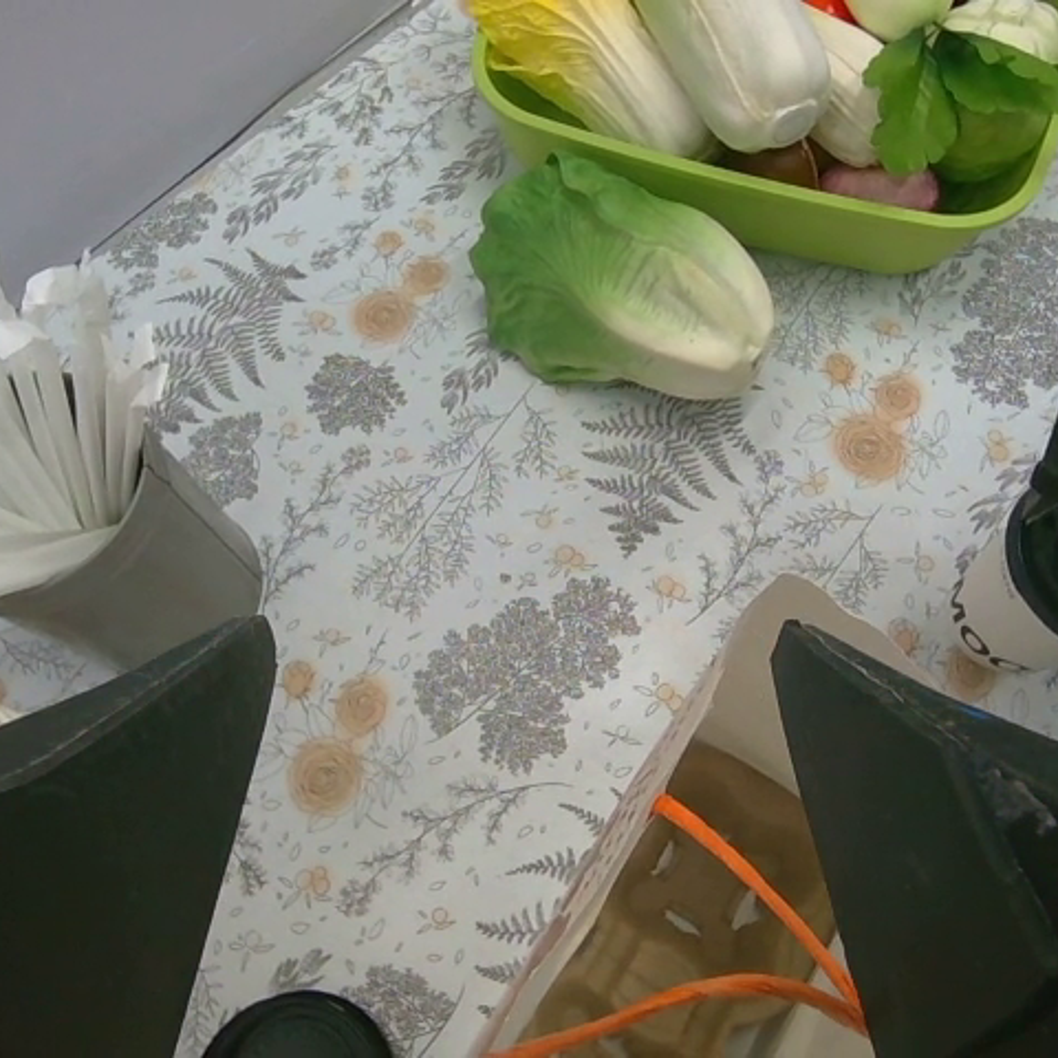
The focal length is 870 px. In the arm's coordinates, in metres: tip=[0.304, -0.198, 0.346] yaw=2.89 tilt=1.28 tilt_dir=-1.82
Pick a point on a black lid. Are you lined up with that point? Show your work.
Black lid: at (296, 1023)
Where the gripper would land if it went straight down: (532, 817)
Gap right in the picture ≈ -0.109 m
Gap up in the picture ≈ -0.094 m
Picture right, in the arm's axes = (cos(yaw), sin(yaw)) = (cos(2.89), sin(2.89)) = (-0.969, 0.249)
Picture up, in the arm's axes = (-sin(yaw), cos(yaw)) = (-0.249, -0.969)
Move = gap right * picture right + gap up * picture up = -0.109 * (-0.969, 0.249) + (-0.094) * (-0.249, -0.969) = (0.129, 0.064) m
Goal = tip + move = (0.304, -0.198) + (0.129, 0.064) = (0.433, -0.134) m
Length of the move = sqrt(0.129^2 + 0.064^2) = 0.144 m
Lined up (within 0.02 m)? 0.144 >= 0.02, so no
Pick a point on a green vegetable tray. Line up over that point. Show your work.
Green vegetable tray: at (801, 221)
Where the gripper would land if it went straight down: (532, 817)
Gap right in the picture ≈ 0.158 m
Gap up in the picture ≈ 0.332 m
Picture right, in the arm's axes = (cos(yaw), sin(yaw)) = (cos(2.89), sin(2.89)) = (-0.969, 0.249)
Picture up, in the arm's axes = (-sin(yaw), cos(yaw)) = (-0.249, -0.969)
Move = gap right * picture right + gap up * picture up = 0.158 * (-0.969, 0.249) + 0.332 * (-0.249, -0.969) = (-0.236, -0.282) m
Goal = tip + move = (0.304, -0.198) + (-0.236, -0.282) = (0.068, -0.480) m
Length of the move = sqrt((-0.236)^2 + (-0.282)^2) = 0.368 m
Lined up before moving (within 0.02 m)? 0.368 >= 0.02, so no
